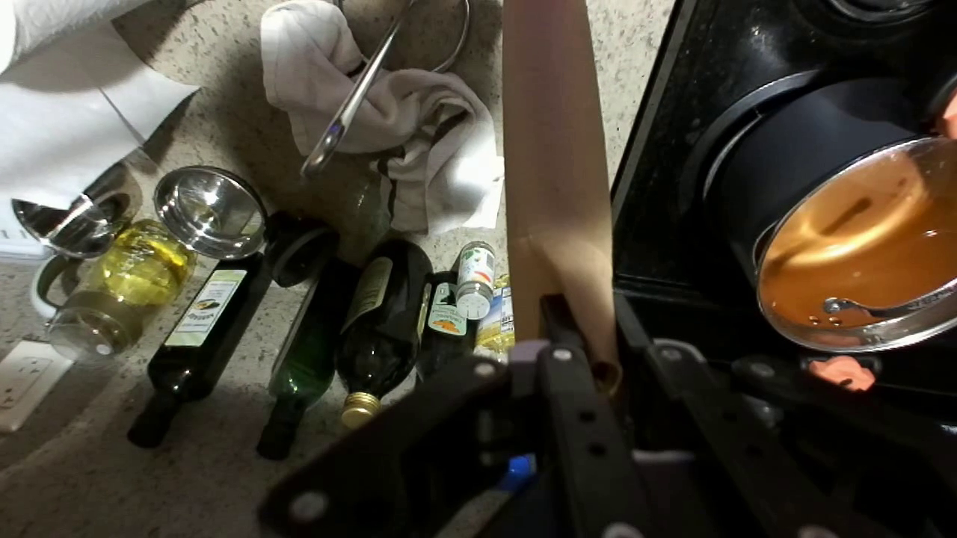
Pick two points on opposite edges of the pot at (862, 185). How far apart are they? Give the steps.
Actual span ≈ 24.6 cm
Edge pixels: (834, 84), (834, 352)
Apparent span = 352 − 84 = 268 px
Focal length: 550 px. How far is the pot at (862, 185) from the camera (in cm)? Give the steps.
Depth = focal length × actual span / apparent span = 550 × 24.6 / 268 = 50.5 cm
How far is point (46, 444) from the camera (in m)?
0.541
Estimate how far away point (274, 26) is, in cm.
52.4
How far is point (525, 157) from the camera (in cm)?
18.3
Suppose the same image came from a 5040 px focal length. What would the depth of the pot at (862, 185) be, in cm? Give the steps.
Depth = focal length × actual span / apparent span = 5040 × 24.6 / 268 = 462.6 cm
